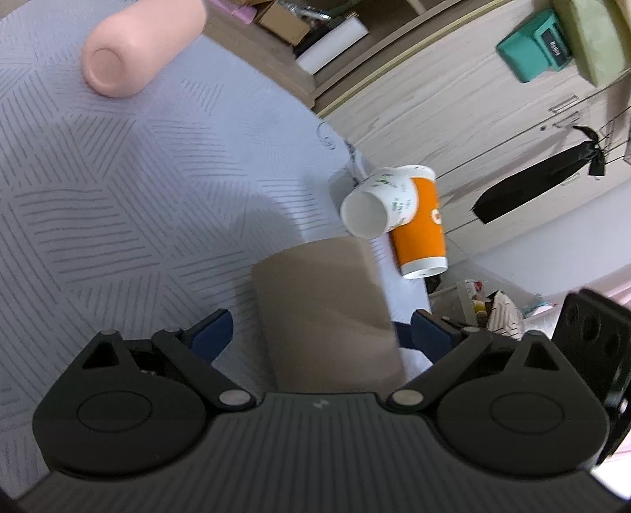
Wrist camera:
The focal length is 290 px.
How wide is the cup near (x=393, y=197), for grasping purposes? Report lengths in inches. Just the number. 2.3
